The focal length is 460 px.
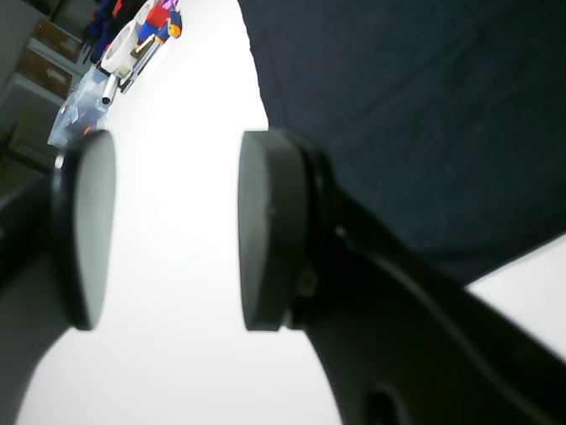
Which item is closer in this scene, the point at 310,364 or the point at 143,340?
the point at 310,364

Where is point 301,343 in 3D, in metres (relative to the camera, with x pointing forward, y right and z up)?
(0.278, 0.009, -0.077)

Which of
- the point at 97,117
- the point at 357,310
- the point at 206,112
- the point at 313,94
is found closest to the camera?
the point at 357,310

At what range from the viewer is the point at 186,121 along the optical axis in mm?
541

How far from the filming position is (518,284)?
8.20 inches

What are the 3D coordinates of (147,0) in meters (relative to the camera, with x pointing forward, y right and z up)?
(0.927, -0.285, 0.451)

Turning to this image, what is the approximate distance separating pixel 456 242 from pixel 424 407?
0.574ft

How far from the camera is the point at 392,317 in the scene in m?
0.08

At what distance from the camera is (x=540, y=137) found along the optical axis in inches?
8.85

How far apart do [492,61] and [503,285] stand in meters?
0.12

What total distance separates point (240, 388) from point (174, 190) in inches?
9.97

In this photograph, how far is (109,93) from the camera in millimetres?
900

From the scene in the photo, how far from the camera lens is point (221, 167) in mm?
436

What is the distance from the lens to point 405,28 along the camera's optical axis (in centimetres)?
31.5

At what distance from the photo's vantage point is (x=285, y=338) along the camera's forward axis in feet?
0.95

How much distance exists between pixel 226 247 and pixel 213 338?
0.07 m

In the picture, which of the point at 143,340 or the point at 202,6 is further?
the point at 202,6
